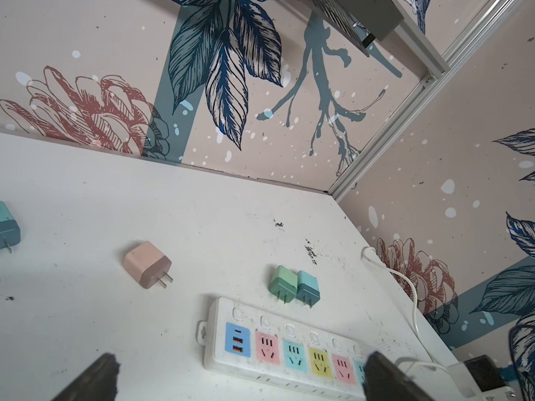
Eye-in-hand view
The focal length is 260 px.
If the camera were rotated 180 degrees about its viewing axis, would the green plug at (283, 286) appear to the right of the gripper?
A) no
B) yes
A
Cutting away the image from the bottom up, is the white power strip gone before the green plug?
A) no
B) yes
B
